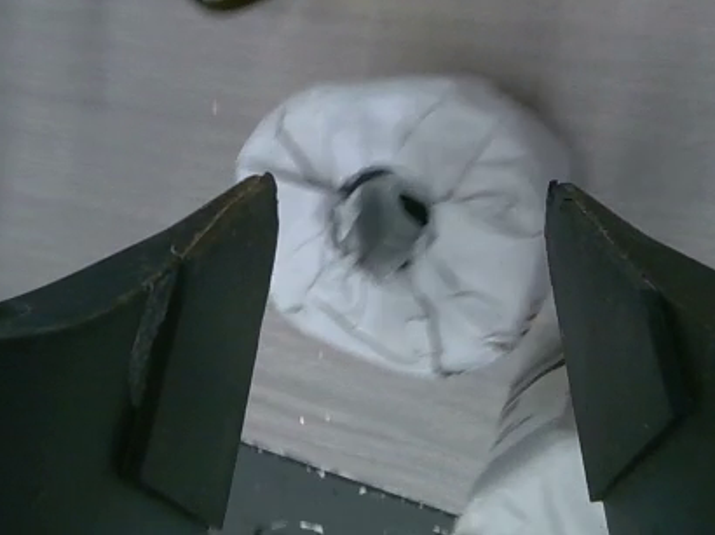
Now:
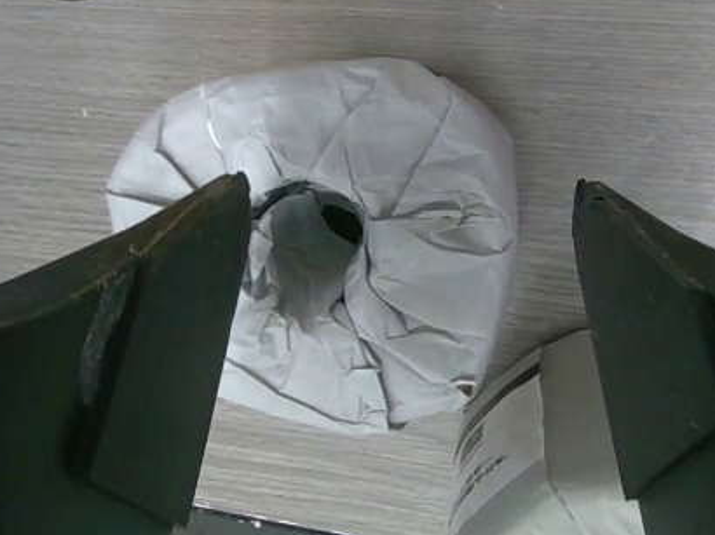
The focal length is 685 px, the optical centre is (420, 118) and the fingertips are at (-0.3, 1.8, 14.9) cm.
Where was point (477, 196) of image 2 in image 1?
[519, 190]
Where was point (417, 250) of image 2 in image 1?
[468, 228]
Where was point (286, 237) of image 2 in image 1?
[370, 209]
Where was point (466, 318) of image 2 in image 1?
[504, 286]
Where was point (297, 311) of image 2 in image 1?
[371, 268]
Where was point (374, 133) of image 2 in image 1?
[441, 134]
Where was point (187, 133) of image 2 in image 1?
[300, 124]
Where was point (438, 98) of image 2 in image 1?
[495, 110]
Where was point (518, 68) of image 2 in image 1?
[581, 95]
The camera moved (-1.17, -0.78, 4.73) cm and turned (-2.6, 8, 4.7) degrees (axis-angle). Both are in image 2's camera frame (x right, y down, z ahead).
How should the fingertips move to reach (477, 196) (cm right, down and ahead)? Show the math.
In image 1: (519, 190)
Lens distortion: small
Without the rotation = (519, 190) rotated by (2.6, -8, -4.7) degrees = (427, 154)
Disparity in x = 427 - 477 = -50 px
Pixels from centre = 427 - 420 = 7 px
Depth = (focal length * move right - pixels from centre * move ahead) / disparity = (685 * (-1.17) - 7 * 4.73) / (-50) = (-801.45 - 33.11) / (-50) = -834.56 / (-50) = 16.7 cm
Right of the camera = (x - centre x) * depth / focal length = (477 - 420) * 16.7 / 685 = 1.4 cm
Down from the camera = (y - centre y) * depth / focal length = (196 - 118) * 16.7 / 685 = 1.9 cm
From the fingertips = (right, down, depth) - fingertips = (1.4, 1.9, 16.7) - (-0.3, 1.8, 14.9) = (1.7, 0.1, 1.8) cm
Would the fingertips close on that exact spot? maybe
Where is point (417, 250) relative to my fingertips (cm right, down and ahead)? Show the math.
In image 1: (468, 228)
Lens distortion: small
Without the rotation = (468, 228) rotated by (2.6, -8, -4.7) degrees = (380, 196)
Disparity in y = 196 - 250 = -54 px
Pixels from centre = 196 - 118 = 78 px
Depth = (focal length * move down - pixels from centre * move ahead) / disparity = (685 * (-0.78) - 78 * 4.73) / (-54) = (-534.3 - 368.94) / (-54) = -903.24 / (-54) = 16.7 cm
Right of the camera = (x - centre x) * depth / focal length = (417 - 420) * 16.7 / 685 = -0.1 cm
Down from the camera = (y - centre y) * depth / focal length = (250 - 118) * 16.7 / 685 = 3.2 cm
From the fingertips = (right, down, depth) - fingertips = (-0.1, 3.2, 16.7) - (-0.3, 1.8, 14.9) = (0.2, 1.4, 1.8) cm
Would the fingertips close on that exact spot? no
